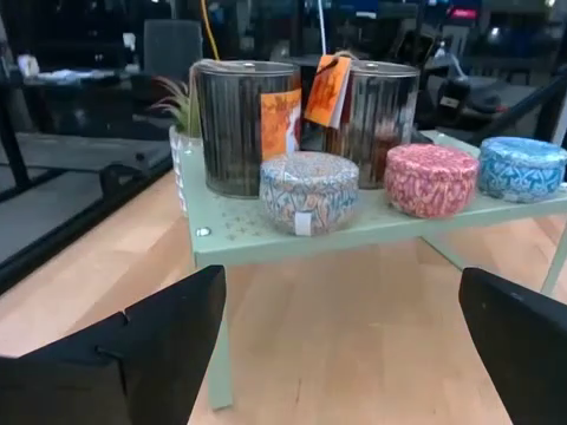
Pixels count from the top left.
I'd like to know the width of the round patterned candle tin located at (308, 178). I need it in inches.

2.3

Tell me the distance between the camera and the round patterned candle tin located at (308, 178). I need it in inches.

8.6

